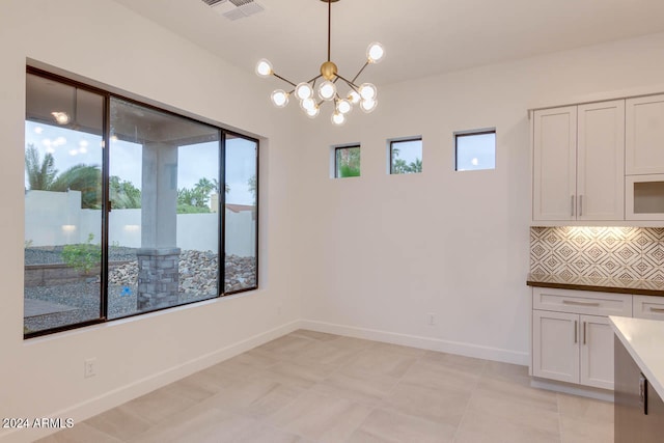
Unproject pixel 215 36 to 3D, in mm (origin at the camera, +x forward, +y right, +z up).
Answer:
(3395, -1081, 1710)

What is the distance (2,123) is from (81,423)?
81.2 inches

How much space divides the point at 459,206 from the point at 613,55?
1.96 meters

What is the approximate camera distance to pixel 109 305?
9.70ft

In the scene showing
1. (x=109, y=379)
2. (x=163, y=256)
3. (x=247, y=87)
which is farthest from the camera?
(x=247, y=87)

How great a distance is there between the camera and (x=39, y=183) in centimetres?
256

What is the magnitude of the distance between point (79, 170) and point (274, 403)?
7.70ft

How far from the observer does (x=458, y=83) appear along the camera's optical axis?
161 inches

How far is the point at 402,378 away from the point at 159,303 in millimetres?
2351

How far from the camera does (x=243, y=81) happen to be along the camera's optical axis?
13.5 ft

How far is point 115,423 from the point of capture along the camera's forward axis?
2.59 meters

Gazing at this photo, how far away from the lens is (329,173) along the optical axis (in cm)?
488

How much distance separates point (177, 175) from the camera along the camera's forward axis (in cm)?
361

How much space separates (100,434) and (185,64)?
10.1 ft

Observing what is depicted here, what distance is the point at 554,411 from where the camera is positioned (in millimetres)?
2799

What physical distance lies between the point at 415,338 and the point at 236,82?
3541 millimetres

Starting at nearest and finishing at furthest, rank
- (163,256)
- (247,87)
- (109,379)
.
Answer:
(109,379) < (163,256) < (247,87)

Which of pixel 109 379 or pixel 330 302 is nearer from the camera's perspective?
pixel 109 379

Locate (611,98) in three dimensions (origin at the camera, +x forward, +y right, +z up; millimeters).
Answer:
(3047, 2324, 1026)

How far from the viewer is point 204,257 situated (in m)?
3.88

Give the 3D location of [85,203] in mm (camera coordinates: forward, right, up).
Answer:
(2818, -1895, 136)

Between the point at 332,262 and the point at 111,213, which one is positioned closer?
the point at 111,213

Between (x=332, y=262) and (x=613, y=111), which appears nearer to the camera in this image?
(x=613, y=111)
